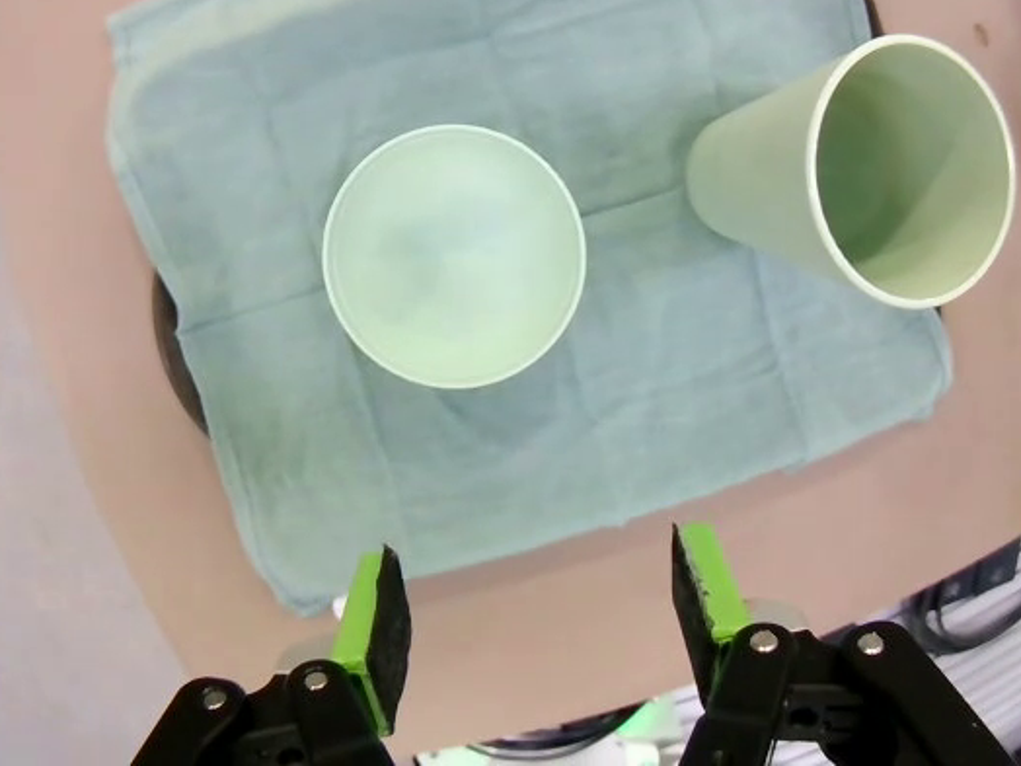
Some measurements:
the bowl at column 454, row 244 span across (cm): 11.5
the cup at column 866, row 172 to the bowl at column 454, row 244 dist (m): 0.197
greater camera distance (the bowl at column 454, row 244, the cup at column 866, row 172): bowl
